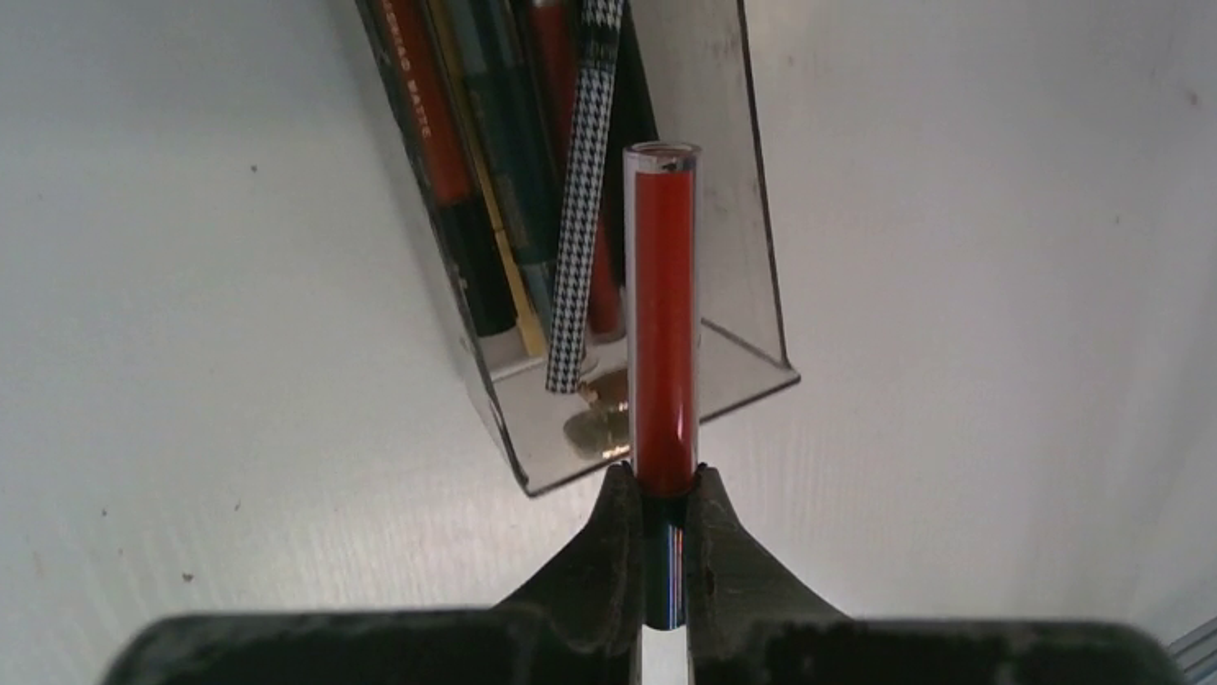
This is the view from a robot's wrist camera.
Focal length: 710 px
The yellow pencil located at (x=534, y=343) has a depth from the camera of 8.3 in.
